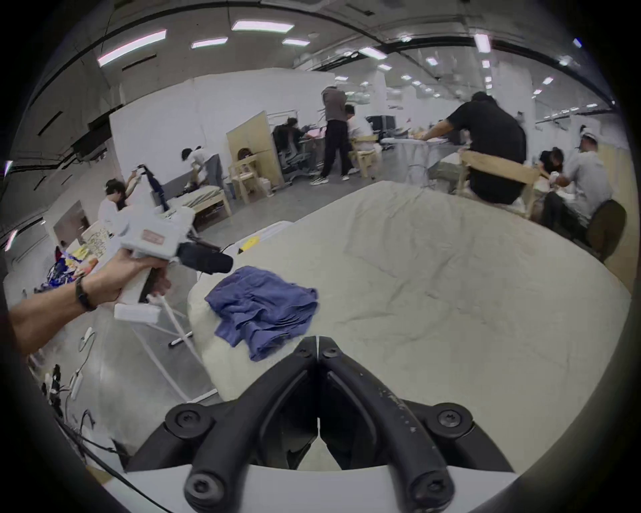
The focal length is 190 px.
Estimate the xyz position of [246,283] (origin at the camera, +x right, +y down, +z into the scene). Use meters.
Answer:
(-0.184, 0.065, 0.444)

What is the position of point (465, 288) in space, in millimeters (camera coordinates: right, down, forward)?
(344, 74, 361)

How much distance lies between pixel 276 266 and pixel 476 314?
536 mm

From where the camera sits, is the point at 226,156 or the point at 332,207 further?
the point at 226,156

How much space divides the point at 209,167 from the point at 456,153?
4.00m

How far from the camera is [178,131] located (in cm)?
269.1

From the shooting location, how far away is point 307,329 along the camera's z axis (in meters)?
0.37

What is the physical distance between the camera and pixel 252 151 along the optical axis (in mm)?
3043

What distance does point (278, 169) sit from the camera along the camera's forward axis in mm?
2892

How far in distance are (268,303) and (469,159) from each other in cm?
119.7

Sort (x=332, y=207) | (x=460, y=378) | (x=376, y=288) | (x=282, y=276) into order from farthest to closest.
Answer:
(x=332, y=207) > (x=282, y=276) > (x=376, y=288) > (x=460, y=378)

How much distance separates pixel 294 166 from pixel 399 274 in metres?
3.37

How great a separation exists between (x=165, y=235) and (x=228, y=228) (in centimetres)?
221.6

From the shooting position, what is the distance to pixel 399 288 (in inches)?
16.12

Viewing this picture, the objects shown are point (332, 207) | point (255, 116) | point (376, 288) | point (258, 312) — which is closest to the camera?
point (258, 312)

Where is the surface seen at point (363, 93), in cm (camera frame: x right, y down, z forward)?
(158.9, -608.3, 518.1)

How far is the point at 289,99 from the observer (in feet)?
12.93

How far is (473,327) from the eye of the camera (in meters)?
0.28

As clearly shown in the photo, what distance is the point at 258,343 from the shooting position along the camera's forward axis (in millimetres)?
309

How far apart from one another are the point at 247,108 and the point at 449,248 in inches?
199.95

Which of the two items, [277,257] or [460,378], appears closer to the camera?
[460,378]

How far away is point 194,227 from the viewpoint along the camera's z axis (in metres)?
2.52

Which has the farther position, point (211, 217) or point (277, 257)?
point (211, 217)
